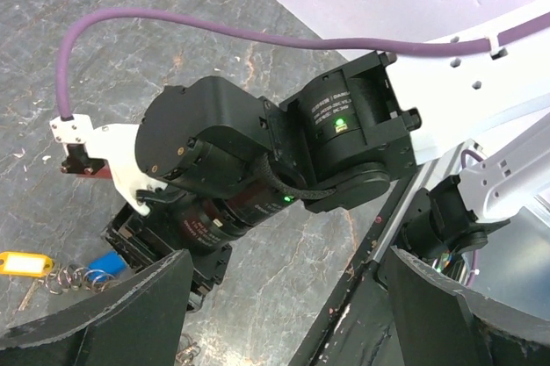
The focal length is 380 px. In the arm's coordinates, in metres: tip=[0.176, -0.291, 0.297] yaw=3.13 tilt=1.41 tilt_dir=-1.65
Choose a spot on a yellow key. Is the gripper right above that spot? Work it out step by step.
Yellow key: pixel (19, 263)
Spot straight below the gripper: (186, 361)
Gap right in the picture ≈ -0.167 m
Gap up in the picture ≈ 0.076 m
Picture right, in the arm's axes = (cos(yaw), sin(yaw)) = (cos(3.13), sin(3.13)) = (-1.000, 0.012)
Picture up, in the arm's axes = (-sin(yaw), cos(yaw)) = (-0.012, -1.000)
Move = gap right × picture right + gap up × picture up = -0.167 × (-1.000, 0.012) + 0.076 × (-0.012, -1.000) = (0.166, -0.078) m
Target = tip + move = (0.176, -0.291) + (0.166, -0.078) = (0.342, -0.369) m
Distance to move = √(0.166² + (-0.078)²) = 0.183 m
Lined up (within 0.02 m)? 0.183 ≥ 0.02, so no
